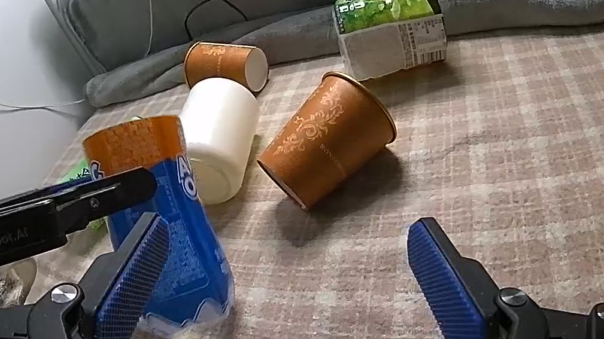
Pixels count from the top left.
Input: would the patterned orange paper cup at (340, 127) be more than 0.03 m across
Output: yes
Input: Calculate the distance from the patterned orange paper cup at (340, 127) to the grey blanket at (294, 30).
Output: 0.224 m
Input: What's the overall length of the patterned orange paper cup at (340, 127)?
Output: 0.086 m
